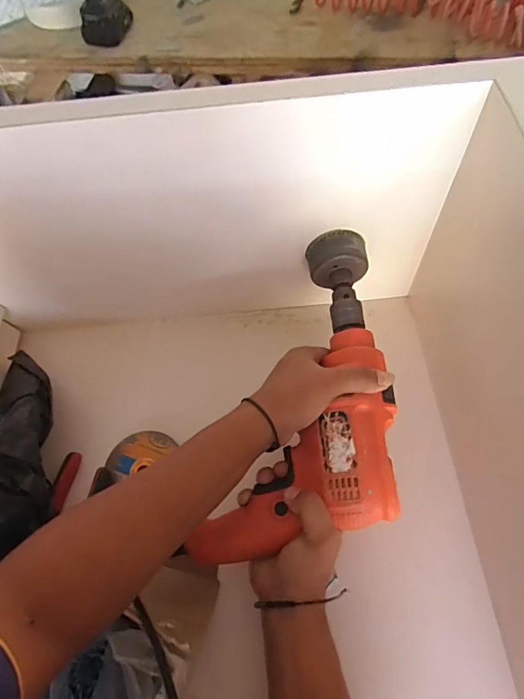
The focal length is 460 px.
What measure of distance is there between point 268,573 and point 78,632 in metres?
0.153

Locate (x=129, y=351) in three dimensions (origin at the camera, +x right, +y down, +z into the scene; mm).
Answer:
(-169, 5, 587)

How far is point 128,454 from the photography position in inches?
19.57

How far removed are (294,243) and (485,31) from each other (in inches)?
29.35

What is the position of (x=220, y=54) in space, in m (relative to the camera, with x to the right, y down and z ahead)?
(-0.086, -0.603, 0.979)

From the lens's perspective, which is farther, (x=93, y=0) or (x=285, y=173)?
(x=93, y=0)

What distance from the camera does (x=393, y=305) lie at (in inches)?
23.61

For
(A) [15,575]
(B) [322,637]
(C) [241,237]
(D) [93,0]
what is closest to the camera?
(A) [15,575]

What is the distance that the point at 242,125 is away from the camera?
0.460 m

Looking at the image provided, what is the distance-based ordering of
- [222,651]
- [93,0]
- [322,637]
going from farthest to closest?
[93,0], [222,651], [322,637]

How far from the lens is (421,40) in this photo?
3.232ft

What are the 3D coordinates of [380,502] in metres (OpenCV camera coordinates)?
(0.099, 0.129, 0.382)

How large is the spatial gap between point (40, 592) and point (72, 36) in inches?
44.28

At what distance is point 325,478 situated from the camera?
388mm

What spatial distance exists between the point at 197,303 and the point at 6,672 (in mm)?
413

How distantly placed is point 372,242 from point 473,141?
0.542 feet

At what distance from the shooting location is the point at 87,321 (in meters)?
0.590

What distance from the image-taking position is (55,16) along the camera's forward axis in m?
0.998

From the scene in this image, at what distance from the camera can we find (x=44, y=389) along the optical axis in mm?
480

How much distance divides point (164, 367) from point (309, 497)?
27.9 centimetres

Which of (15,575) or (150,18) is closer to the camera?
(15,575)

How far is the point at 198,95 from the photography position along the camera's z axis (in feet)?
1.192

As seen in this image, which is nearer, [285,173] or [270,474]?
[270,474]
